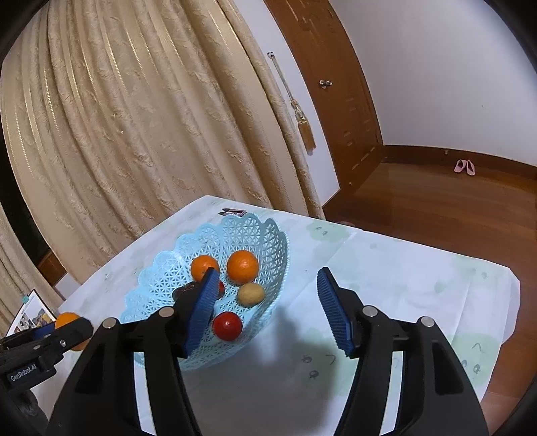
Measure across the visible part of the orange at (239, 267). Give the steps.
Physical span ≈ 3.6 cm
Edge pixels: (227, 272), (258, 261)
Span in pixels = √((258 − 227)² + (272 − 261)²) = 33 px
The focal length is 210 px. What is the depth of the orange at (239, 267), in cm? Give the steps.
Distance from the camera = focal length × physical span / span in pixels = 210 × 3.6 / 33 = 22.9 cm
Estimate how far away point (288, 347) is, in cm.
15.0
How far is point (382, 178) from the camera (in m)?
1.76
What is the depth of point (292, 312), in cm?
18.0
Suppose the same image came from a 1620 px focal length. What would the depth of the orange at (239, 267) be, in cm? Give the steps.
Distance from the camera = focal length × physical span / span in pixels = 1620 × 3.6 / 33 = 176.7 cm
